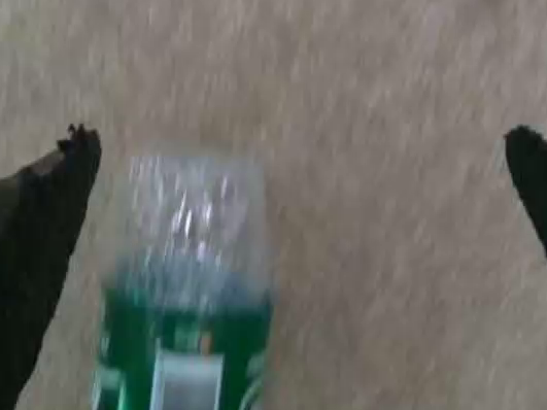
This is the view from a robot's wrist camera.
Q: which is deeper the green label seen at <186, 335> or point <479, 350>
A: Point <479, 350>.
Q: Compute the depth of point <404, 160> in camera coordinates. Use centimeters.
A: Approximately 22.7 centimeters.
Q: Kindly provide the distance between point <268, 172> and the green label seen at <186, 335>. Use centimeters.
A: Approximately 8.0 centimeters.
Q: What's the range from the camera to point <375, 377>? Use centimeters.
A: Approximately 22.3 centimeters.
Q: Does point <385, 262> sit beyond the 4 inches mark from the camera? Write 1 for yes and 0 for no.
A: 1
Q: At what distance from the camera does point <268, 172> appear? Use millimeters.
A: Approximately 222 millimeters.
